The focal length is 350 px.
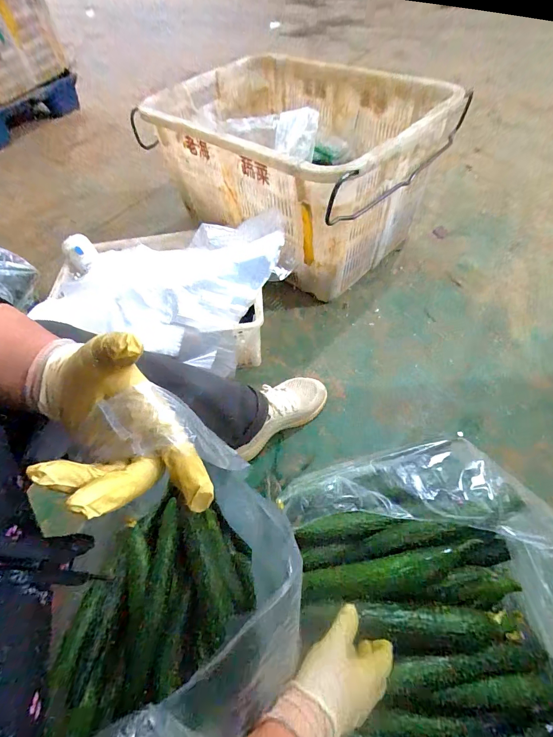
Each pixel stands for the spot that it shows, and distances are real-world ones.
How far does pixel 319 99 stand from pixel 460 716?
138.5 cm

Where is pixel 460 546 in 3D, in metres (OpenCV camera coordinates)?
(0.240, 0.234, 0.459)

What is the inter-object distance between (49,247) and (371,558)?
167.3cm

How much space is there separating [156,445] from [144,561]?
0.370m

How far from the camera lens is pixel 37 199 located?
1489 millimetres

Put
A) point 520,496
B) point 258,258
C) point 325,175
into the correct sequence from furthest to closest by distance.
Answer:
point 258,258
point 325,175
point 520,496

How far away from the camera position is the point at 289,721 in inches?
12.22

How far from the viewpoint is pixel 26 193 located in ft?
4.936

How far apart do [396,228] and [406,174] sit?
7.43 inches

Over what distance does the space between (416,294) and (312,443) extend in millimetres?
536

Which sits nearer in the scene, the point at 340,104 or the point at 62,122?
the point at 340,104

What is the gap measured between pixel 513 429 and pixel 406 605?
0.425 metres

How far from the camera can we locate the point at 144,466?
231 mm

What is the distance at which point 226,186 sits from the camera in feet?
2.753

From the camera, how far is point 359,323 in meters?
0.877

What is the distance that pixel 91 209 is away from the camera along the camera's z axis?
4.669 feet

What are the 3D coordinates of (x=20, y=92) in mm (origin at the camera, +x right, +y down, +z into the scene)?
(-1141, -1234, 1562)

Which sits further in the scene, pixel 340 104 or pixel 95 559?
pixel 340 104

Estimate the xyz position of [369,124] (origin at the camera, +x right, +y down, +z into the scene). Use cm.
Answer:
(27.0, -70.4, 101.1)

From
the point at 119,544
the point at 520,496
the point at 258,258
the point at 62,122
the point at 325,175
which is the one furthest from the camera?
the point at 62,122

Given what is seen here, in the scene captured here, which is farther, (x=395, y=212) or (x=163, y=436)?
(x=395, y=212)

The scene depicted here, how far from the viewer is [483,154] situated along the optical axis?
142.4 cm

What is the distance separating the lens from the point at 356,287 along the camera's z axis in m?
0.940
